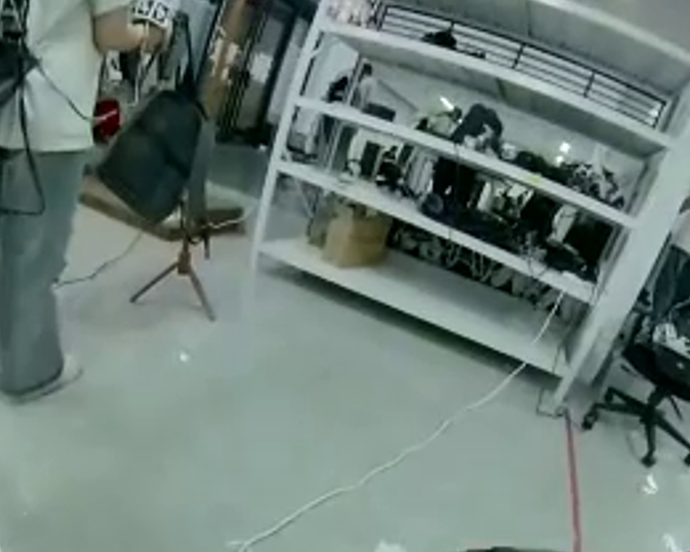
Input: Which is farther from the spot the photo was taken from, the surface at 425,391 or the surface at 494,234?
Output: the surface at 494,234
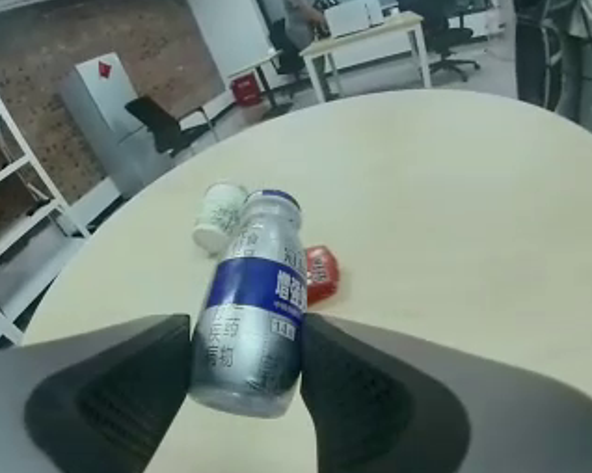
Input: Which is farther from the spot the photo was taken from, the red wrapper at 319,270 or the surface at 62,248?
Output: the surface at 62,248
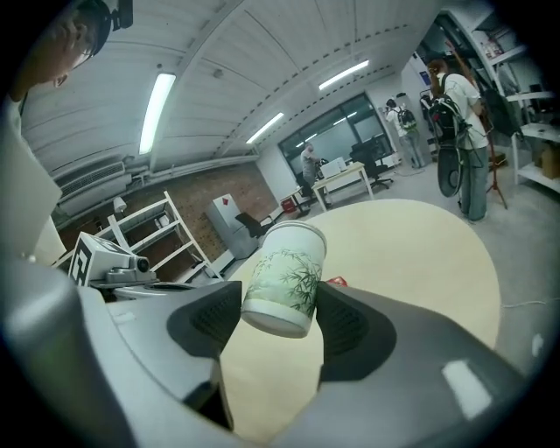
Input: Which is farther from the spot the photo was taken from, the tilted cup at 284,279 or the surface at 291,154?
Output: the surface at 291,154
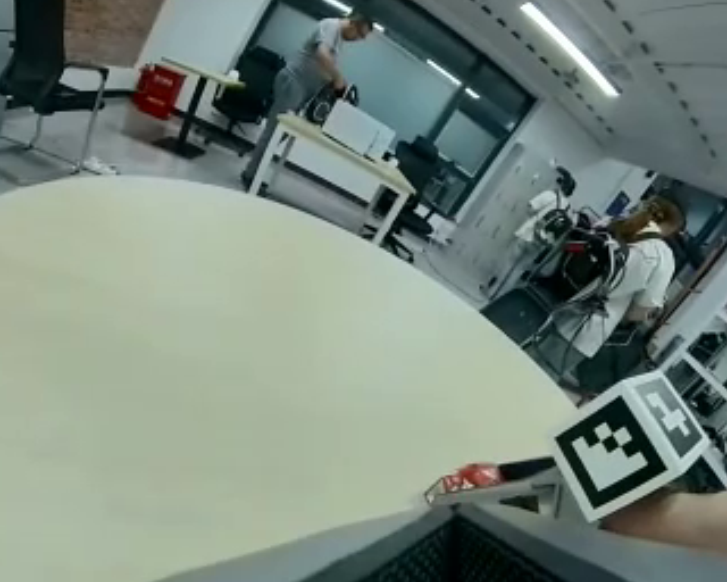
Input: Which is farther from the spot the photo was taken from, the packet at 462,483 or the surface at 269,55?
Output: the surface at 269,55
